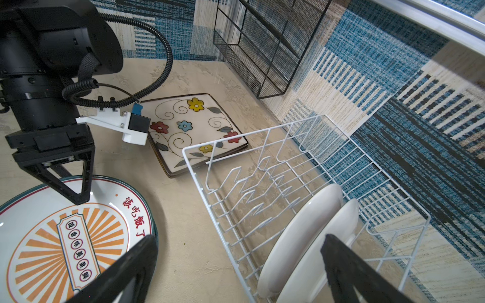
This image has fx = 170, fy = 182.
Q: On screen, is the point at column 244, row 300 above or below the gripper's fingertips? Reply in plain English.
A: The point at column 244, row 300 appears below the gripper's fingertips in the image.
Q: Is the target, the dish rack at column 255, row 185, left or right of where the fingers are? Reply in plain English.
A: Hmm, right.
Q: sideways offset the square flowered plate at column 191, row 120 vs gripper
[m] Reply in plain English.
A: 0.132 metres to the left.
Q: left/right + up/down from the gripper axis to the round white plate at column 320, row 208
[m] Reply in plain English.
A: Move the gripper 0.101 metres to the right and 0.070 metres down.
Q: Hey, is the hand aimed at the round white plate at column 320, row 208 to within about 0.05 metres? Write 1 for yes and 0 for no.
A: 0
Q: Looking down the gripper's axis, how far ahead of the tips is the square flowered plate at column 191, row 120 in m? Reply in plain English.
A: 0.370 metres ahead.
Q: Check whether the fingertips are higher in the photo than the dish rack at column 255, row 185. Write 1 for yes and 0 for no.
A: 0.
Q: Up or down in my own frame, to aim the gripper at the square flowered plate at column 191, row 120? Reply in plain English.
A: It's down.
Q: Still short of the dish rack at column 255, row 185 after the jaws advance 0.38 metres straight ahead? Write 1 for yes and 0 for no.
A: 0
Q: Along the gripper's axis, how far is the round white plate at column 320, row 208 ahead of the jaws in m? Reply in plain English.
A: Around 0.100 metres to go.
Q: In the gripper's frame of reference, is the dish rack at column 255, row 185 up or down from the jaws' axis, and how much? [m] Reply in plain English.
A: The gripper's vertical error to the dish rack at column 255, row 185, expressed in its own frame, is 0.175 metres down.
